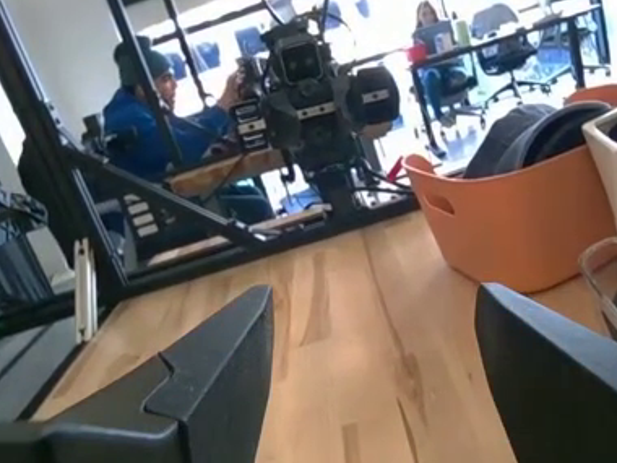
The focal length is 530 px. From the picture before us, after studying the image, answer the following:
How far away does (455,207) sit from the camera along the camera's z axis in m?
0.454

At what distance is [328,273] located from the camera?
653 mm

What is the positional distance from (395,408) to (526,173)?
21.5 cm

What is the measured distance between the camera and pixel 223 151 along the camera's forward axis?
1983 millimetres

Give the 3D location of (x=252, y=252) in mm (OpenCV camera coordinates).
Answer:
(-82, 31, 788)

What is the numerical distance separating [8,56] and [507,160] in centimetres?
62.3

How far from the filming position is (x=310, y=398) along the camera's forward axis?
16.63 inches

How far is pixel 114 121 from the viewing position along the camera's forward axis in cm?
206.9

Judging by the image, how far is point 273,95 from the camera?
0.589m

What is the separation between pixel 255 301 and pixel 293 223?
2.358ft

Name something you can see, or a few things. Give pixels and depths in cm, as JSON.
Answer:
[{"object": "person", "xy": [137, 122], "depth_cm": 205.4}]

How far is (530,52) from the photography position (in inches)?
146.88

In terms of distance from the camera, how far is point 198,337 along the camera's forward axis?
0.265 ft

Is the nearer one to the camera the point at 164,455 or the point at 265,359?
the point at 164,455

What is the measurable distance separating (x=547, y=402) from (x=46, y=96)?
78.2 cm

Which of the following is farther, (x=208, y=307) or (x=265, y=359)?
(x=208, y=307)

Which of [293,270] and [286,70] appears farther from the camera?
[293,270]

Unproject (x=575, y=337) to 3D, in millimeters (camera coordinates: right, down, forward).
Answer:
(41, 16, 78)
